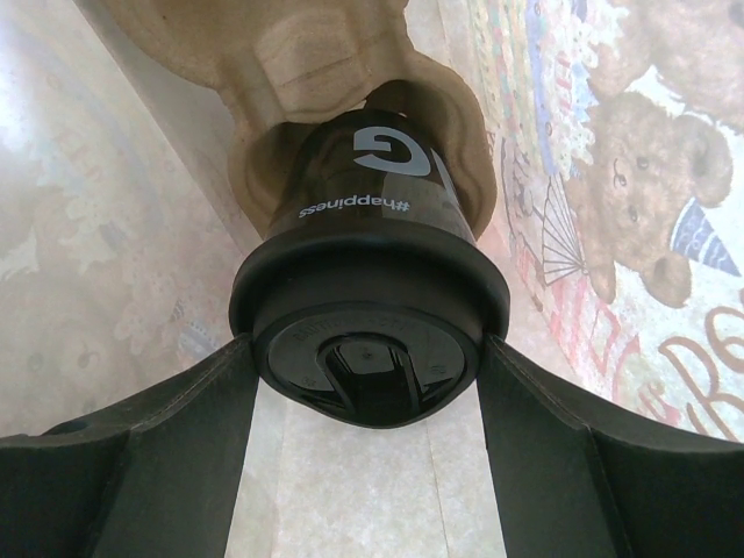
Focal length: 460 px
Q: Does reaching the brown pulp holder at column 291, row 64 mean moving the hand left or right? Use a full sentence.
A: With the gripper as reference, the brown pulp holder at column 291, row 64 sits to the left.
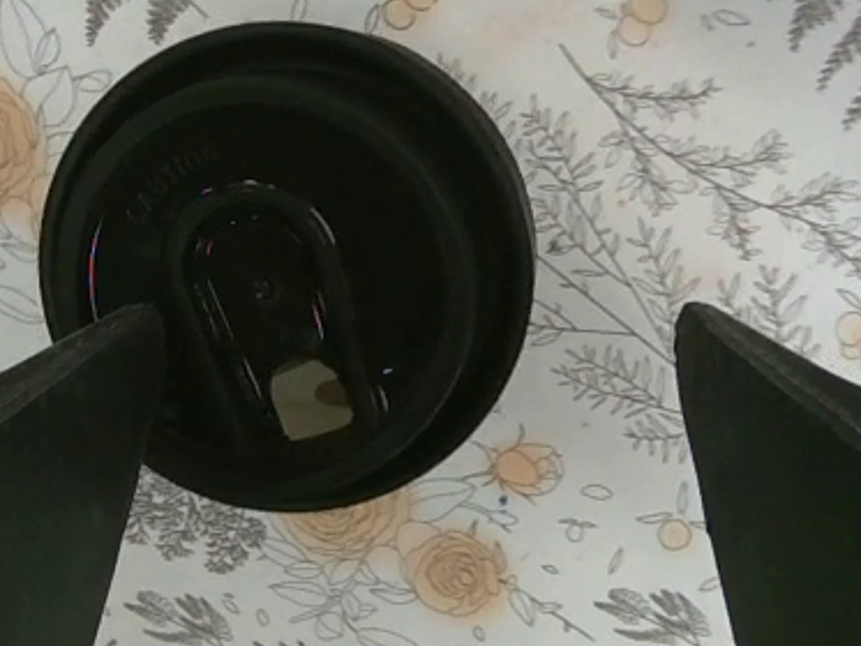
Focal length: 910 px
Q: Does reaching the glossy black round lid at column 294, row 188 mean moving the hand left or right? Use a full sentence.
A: With the gripper as reference, the glossy black round lid at column 294, row 188 sits to the left.
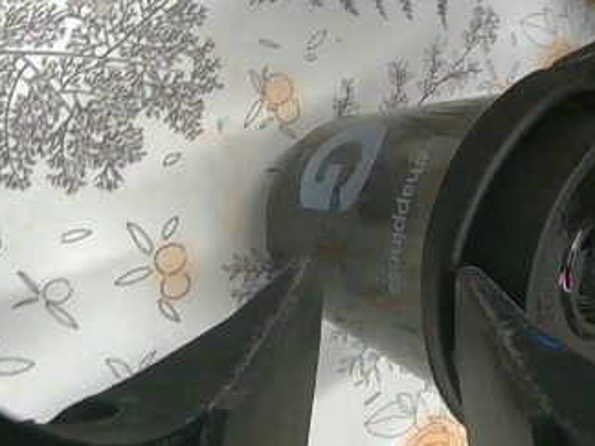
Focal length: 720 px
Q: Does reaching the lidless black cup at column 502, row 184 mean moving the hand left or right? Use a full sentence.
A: With the gripper as reference, the lidless black cup at column 502, row 184 sits to the right.
